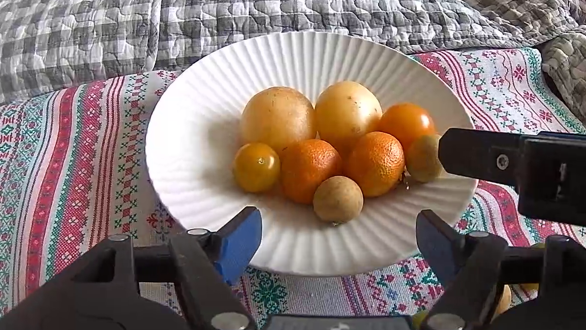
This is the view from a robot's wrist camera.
Does the small yellow fruit near <337, 201> have a width below 4 cm? (Y/N)
=> Y
Determine whether the white ribbed plate near <192, 141> must move left or right to become horizontally centred in the image.
=> right
To reach the small yellow fruit near <337, 201>, does the white ribbed plate near <192, 141> need to go left or right, judging by the image?
=> right
